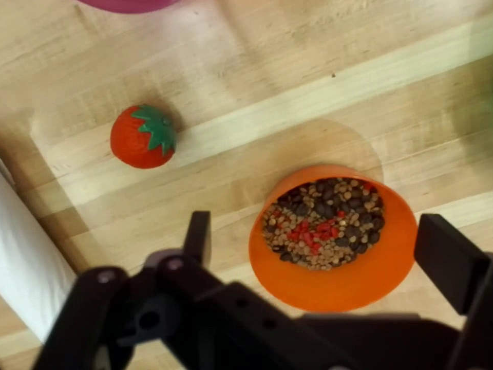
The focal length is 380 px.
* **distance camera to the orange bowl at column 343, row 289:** 31.0 cm
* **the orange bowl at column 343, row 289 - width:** 11.5 cm
